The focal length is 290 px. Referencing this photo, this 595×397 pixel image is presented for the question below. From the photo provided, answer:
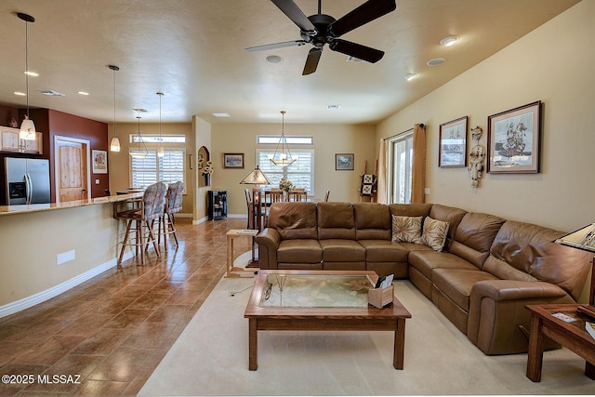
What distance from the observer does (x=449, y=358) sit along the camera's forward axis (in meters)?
2.18

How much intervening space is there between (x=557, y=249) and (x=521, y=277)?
36 cm

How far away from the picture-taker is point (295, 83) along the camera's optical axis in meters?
4.67

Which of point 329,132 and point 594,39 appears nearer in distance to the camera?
point 594,39

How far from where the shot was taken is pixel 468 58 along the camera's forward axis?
360cm

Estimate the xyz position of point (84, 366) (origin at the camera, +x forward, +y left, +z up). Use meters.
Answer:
(2.05, 1.51, -1.19)

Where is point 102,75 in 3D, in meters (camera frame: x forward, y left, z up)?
(4.36, 2.92, 1.84)

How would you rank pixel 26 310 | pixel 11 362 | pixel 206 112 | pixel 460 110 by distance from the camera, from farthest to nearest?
1. pixel 206 112
2. pixel 460 110
3. pixel 26 310
4. pixel 11 362

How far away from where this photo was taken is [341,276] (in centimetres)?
284

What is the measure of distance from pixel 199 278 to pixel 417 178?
408cm

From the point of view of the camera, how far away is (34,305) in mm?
2998

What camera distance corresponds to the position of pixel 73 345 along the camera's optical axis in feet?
7.56

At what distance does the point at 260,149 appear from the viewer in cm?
868

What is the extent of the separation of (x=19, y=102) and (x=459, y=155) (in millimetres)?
8618

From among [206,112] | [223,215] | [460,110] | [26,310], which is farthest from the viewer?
[223,215]

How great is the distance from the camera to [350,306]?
2164 mm

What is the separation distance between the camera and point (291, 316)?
200 cm

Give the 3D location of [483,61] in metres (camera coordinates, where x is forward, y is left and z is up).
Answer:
(3.68, -2.36, 1.73)

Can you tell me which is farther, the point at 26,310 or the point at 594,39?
the point at 26,310

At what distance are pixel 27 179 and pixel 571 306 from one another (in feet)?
28.4

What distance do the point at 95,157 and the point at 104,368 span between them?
310 inches

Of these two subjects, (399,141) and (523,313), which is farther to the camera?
(399,141)

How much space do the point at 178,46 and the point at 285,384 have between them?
11.6 feet
